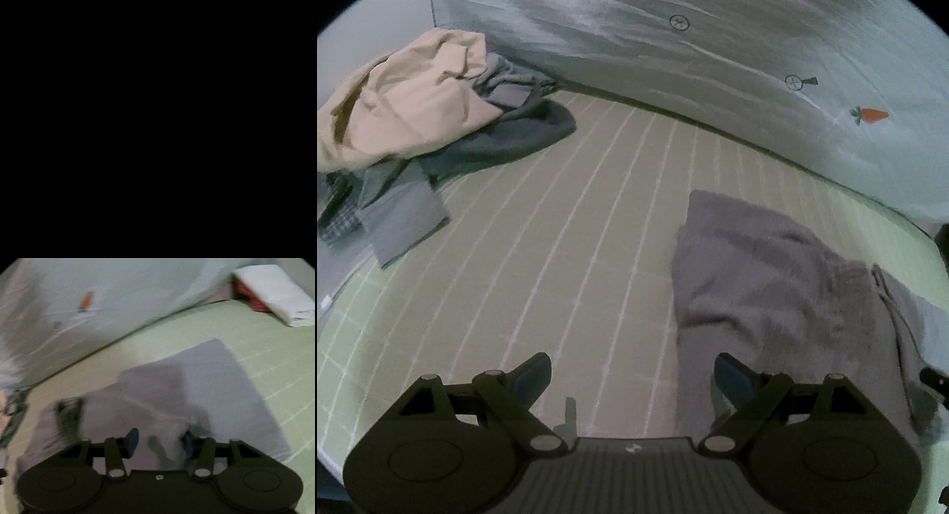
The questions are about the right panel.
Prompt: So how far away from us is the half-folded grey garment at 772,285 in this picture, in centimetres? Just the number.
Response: 25.1

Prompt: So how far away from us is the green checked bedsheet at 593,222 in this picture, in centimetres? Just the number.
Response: 28.8

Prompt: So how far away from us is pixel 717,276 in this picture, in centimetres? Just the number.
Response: 25.4

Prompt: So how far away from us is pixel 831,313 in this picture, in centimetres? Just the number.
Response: 24.4

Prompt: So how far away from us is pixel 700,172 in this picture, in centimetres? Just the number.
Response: 36.9

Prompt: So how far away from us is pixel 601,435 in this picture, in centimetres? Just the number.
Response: 18.5

